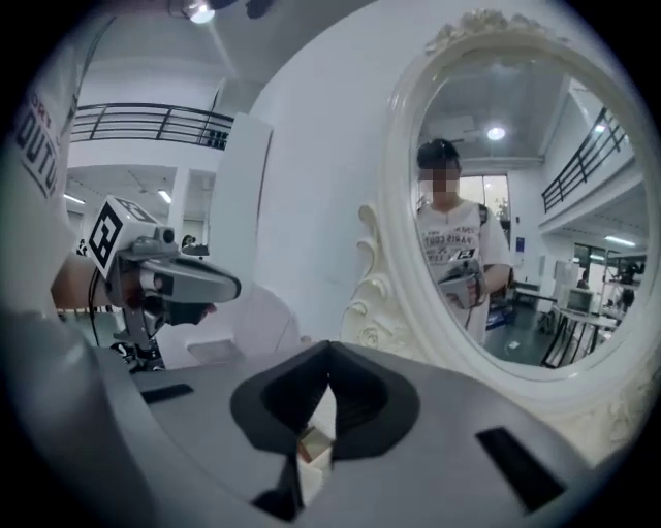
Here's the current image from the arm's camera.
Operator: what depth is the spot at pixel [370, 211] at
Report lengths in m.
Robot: Depth: 0.245 m.
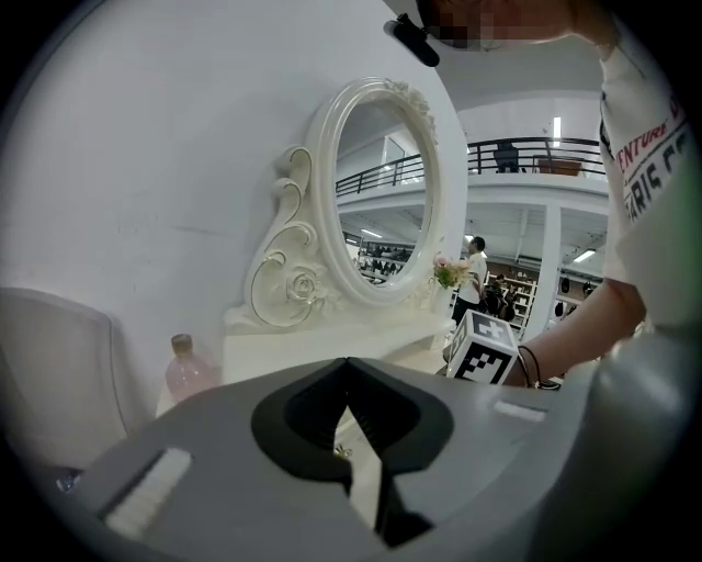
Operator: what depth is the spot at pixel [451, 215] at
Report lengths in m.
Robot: Depth: 0.670 m.
